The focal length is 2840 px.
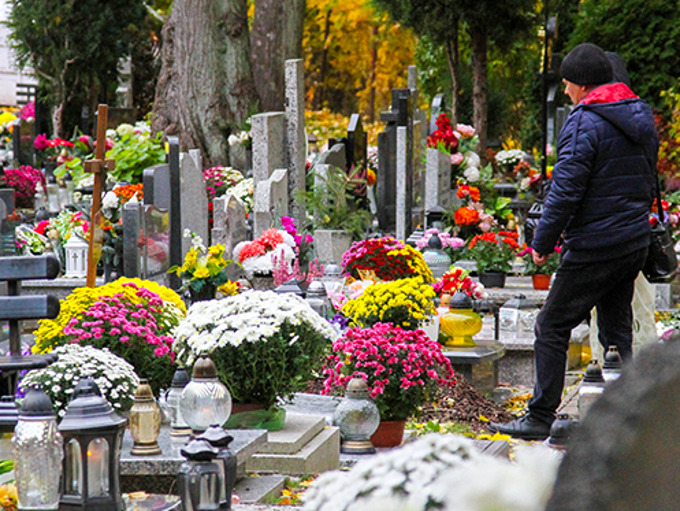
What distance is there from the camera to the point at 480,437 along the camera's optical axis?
15.3 m

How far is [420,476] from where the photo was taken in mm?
4740

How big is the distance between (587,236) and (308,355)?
156 centimetres

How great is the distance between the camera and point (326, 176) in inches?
1130

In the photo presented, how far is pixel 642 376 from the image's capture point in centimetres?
425

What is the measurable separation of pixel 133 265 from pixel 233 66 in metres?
15.9

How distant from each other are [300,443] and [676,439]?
9572 mm

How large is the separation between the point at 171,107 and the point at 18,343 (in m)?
23.2

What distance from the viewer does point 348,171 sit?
33615mm

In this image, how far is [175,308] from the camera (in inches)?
629

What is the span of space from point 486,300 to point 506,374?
4.53 feet

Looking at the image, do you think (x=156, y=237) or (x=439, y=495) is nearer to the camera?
(x=439, y=495)

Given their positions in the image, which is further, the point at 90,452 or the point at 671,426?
the point at 90,452

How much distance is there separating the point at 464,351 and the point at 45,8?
2691cm

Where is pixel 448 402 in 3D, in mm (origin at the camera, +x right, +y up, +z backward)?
(654, -886, -17215)

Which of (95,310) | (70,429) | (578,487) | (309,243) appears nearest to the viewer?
(578,487)

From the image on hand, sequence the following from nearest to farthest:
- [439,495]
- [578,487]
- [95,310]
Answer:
[578,487] < [439,495] < [95,310]

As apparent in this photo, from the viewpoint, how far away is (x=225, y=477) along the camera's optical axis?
10.9m

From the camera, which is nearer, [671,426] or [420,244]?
[671,426]

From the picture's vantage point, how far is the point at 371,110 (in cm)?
6221

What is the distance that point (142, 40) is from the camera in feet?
165

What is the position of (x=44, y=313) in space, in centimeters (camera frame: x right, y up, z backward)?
(-135, -26, -1294)

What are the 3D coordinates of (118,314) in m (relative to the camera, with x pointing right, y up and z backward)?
(-1.14, -0.30, -14.65)
